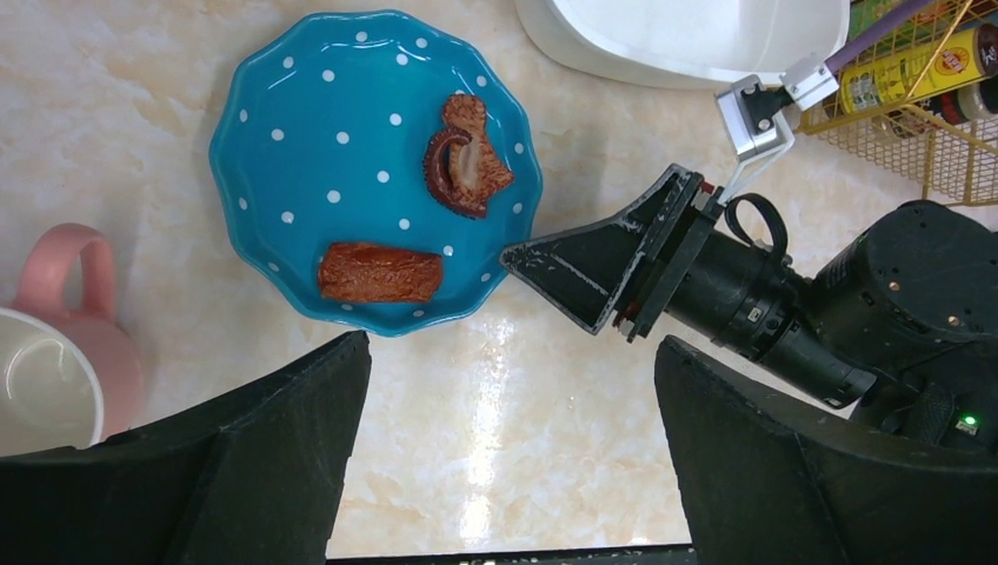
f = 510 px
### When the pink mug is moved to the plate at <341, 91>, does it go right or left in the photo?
right

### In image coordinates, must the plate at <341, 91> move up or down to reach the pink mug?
down

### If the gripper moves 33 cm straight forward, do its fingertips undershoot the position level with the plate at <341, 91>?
no

